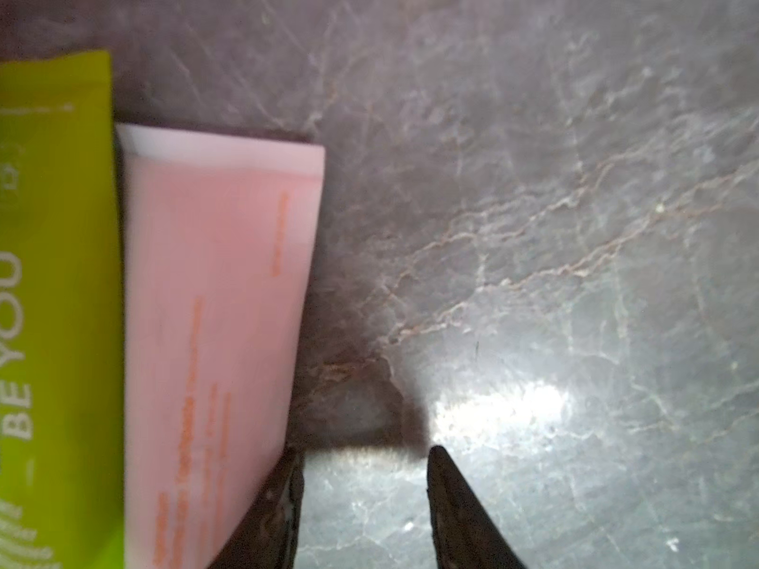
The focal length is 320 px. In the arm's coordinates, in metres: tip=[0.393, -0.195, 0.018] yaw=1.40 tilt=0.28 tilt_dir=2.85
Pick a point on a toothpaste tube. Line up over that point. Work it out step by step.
Toothpaste tube: pixel (40, 242)
Going straight down, the gripper lands at: (364, 449)
Offset right in the image ≈ -0.074 m
Offset up in the image ≈ 0.062 m
Image right, in the arm's axes = (cos(yaw), sin(yaw)) = (cos(1.40), sin(1.40)) = (0.170, 0.985)
Image up, in the arm's axes = (-sin(yaw), cos(yaw)) = (-0.985, 0.170)
Move = offset right × image right + offset up × image up = -0.074 × (0.170, 0.985) + 0.062 × (-0.985, 0.170) = (-0.074, -0.062) m
Target = tip + move = (0.393, -0.195) + (-0.074, -0.062) = (0.319, -0.257) m
Length of the move = √((-0.074)² + (-0.062)²) = 0.097 m
Lined up already (within 0.02 m)? 0.097 ≥ 0.02, so no
